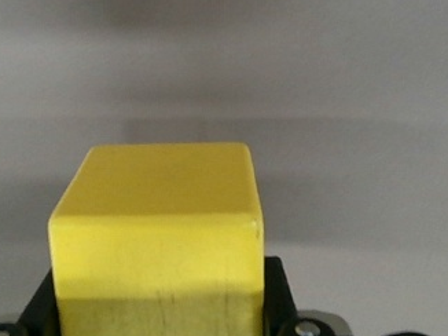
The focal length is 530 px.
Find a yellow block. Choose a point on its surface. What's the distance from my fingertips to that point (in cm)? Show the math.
Where the fingertips would meet: pixel (167, 282), depth ≈ 16.4 cm
Yellow block: pixel (158, 223), depth ≈ 12.3 cm
Forward = object depth − fingertip depth = 12.3 − 16.4 = -4.1 cm
Right of the fingertips ≈ 0.1 cm
Down from the fingertips ≈ -2.9 cm
Distance = √(forward² + right² + down²) = √((-4.1)² + 0.1² + (-2.9)²) = 5.0 cm
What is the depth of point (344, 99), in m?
0.20
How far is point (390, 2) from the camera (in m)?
0.19
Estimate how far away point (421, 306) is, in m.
0.22
